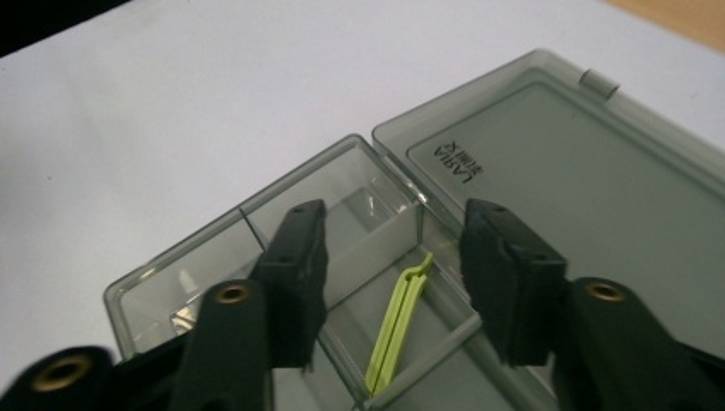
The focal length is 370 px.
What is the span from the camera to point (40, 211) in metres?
0.23

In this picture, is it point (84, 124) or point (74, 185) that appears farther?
point (84, 124)

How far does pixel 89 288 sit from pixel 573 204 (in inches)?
10.14

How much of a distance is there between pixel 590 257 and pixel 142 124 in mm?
287

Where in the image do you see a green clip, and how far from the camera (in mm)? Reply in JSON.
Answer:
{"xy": [397, 322], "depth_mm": 165}

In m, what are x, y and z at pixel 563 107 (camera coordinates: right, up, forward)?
(0.116, 0.057, 0.213)

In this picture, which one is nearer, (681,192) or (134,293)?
(134,293)

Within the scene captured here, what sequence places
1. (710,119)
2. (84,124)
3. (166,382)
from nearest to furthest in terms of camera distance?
(166,382), (710,119), (84,124)

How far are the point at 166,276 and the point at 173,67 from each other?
19.8cm

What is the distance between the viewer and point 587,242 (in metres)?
0.17

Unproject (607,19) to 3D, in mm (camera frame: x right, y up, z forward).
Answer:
(170, 128, 254)

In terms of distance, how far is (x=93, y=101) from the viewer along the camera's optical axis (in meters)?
0.28

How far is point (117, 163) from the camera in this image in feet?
0.80

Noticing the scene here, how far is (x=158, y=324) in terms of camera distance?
6.75 inches

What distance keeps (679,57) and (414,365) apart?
248 mm

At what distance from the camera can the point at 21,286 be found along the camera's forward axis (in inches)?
8.12

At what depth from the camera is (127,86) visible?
0.932 feet

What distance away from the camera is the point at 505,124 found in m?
0.21
